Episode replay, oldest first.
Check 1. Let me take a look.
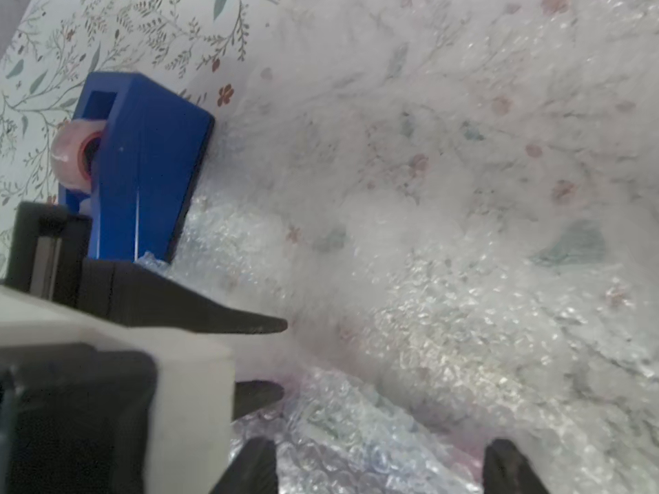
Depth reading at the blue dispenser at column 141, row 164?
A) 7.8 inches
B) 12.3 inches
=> B
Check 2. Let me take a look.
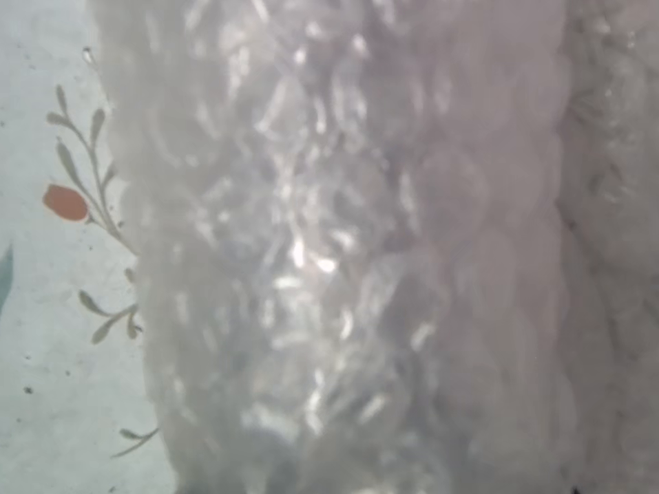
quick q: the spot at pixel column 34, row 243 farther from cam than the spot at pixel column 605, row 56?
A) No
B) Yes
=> B
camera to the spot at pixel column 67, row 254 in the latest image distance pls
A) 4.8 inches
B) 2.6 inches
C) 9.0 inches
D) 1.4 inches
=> A
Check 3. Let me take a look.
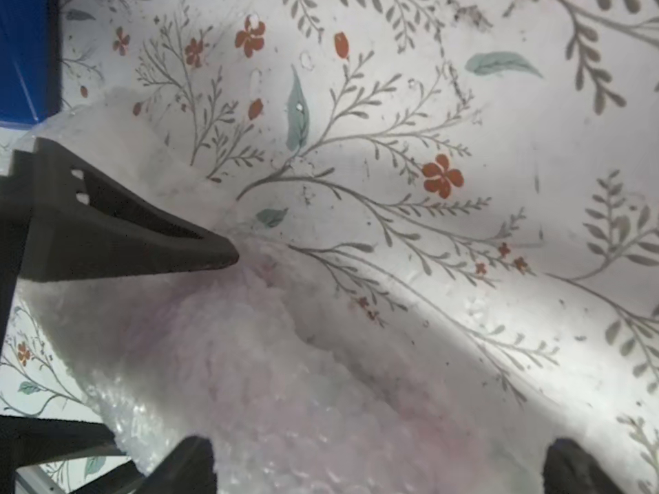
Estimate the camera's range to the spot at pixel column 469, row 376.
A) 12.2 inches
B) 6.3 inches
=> B
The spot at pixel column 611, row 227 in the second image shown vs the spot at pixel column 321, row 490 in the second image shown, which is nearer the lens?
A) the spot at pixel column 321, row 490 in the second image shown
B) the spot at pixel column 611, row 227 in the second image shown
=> A
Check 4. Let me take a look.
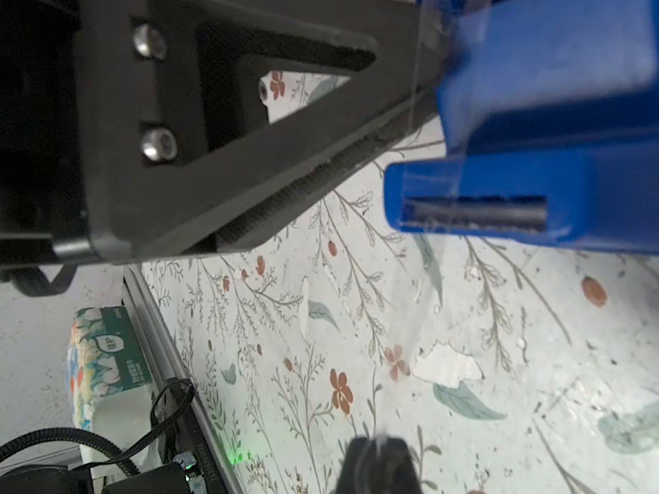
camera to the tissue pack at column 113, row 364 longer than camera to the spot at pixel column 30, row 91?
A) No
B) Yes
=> B
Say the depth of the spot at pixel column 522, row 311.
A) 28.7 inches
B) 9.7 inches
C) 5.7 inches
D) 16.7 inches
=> C
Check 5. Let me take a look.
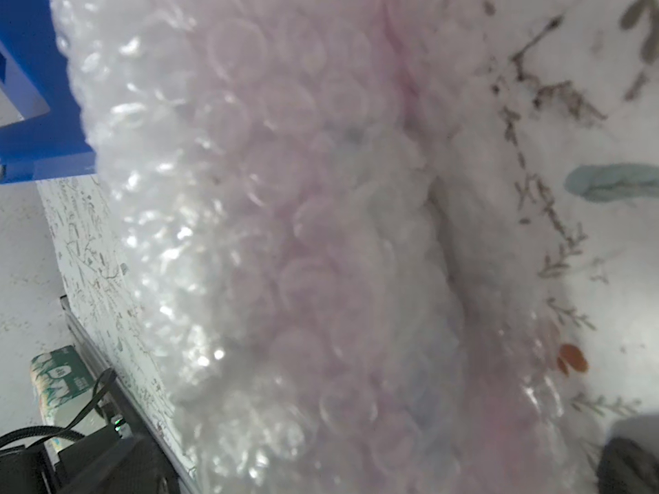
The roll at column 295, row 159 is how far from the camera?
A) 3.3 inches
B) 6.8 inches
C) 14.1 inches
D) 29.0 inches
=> A
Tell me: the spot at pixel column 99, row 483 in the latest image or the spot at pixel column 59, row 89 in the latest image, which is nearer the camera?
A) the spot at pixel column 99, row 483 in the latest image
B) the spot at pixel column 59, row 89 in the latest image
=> A
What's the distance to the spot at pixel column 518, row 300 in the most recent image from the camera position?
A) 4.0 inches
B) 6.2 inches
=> A
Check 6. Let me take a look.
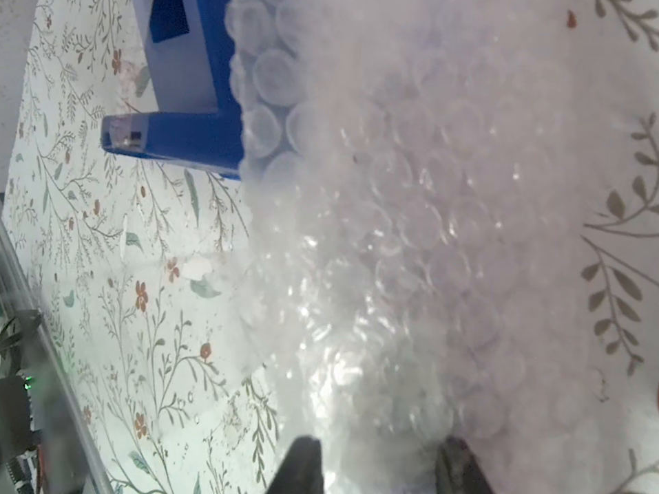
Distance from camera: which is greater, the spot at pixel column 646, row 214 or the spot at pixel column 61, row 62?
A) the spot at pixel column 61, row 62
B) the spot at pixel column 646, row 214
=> A
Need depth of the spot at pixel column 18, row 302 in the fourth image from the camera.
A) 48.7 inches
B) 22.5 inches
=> B
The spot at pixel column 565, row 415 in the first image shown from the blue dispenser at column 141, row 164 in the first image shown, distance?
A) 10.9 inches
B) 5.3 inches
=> A
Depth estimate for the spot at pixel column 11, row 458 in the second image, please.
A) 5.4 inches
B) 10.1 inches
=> A
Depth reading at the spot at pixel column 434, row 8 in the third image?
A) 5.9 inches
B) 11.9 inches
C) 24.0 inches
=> A
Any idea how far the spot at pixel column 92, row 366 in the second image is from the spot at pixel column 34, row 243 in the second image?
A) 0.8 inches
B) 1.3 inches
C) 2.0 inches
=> B
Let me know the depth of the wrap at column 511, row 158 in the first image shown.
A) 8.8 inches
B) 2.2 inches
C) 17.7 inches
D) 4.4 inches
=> A
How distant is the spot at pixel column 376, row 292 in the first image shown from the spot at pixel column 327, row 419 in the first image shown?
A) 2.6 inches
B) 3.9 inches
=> A
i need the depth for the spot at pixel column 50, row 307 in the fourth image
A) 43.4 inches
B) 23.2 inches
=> B
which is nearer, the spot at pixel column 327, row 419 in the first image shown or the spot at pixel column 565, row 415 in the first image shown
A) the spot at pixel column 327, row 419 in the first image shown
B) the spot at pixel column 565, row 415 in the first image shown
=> B
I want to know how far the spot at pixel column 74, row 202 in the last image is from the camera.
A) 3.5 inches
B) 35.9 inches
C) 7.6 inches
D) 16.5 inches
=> D
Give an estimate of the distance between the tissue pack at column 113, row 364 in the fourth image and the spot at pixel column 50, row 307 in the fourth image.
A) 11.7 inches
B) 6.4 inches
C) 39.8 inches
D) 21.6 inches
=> B
